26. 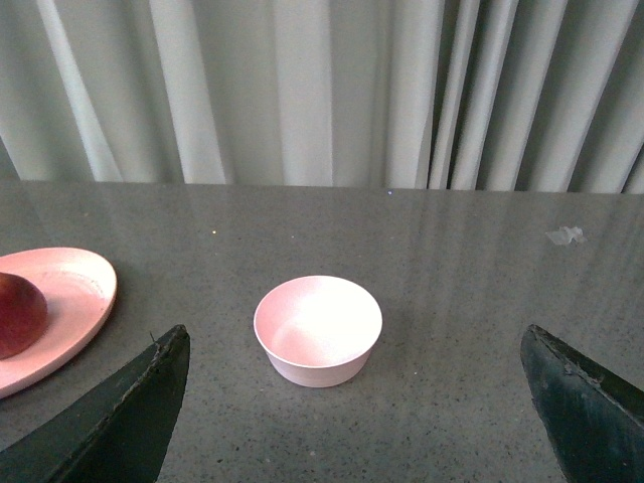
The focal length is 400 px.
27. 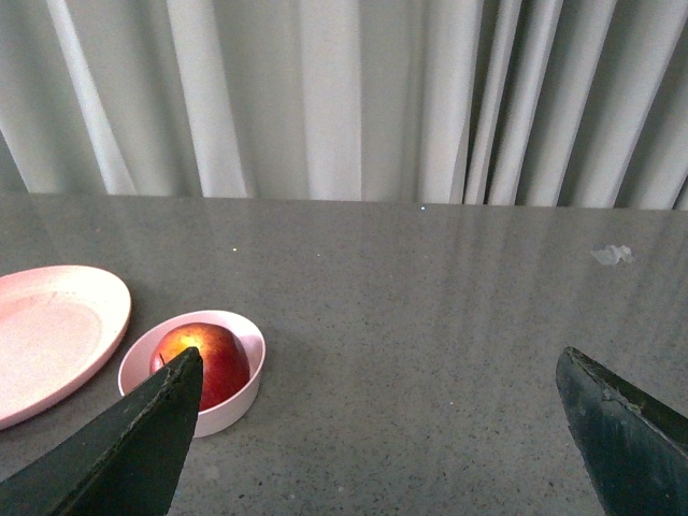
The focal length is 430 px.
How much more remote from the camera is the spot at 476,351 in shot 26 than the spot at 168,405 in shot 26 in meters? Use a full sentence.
Seen from the camera, the spot at 476,351 in shot 26 lies further off than the spot at 168,405 in shot 26 by about 0.317 m.

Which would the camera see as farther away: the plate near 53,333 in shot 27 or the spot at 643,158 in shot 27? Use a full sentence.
Given the plate near 53,333 in shot 27 and the spot at 643,158 in shot 27, the farther one from the lens is the spot at 643,158 in shot 27.

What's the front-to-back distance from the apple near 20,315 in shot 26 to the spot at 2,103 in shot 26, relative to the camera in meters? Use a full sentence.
The extra depth of the spot at 2,103 in shot 26 over the apple near 20,315 in shot 26 is 0.302 m.

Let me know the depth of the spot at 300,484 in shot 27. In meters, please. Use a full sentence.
From where the picture was taken, the spot at 300,484 in shot 27 is about 0.318 m away.

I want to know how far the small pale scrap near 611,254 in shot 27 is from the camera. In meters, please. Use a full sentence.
The small pale scrap near 611,254 in shot 27 is at a depth of 0.590 m.

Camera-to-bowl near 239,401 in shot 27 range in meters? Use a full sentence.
The camera is separated from the bowl near 239,401 in shot 27 by 0.345 m.

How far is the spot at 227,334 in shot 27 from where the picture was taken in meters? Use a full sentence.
From the lens, the spot at 227,334 in shot 27 is about 0.361 m away.

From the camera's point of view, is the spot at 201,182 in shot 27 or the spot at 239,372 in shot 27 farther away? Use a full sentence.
For the spot at 239,372 in shot 27 versus the spot at 201,182 in shot 27, the deeper object is the spot at 201,182 in shot 27.

